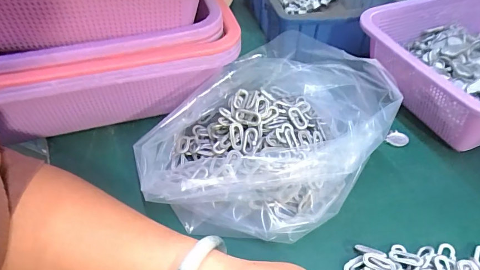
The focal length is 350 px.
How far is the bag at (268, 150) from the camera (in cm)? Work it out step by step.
Opposite edges: (183, 226), (380, 63)
Physical span ≈ 25.0 cm
Apparent span = √((380 − 183)² + (226 − 63)²) = 256 px
Depth = focal length × physical span ÷ apparent span = 350 × 25.0 ÷ 256 = 34.2 cm
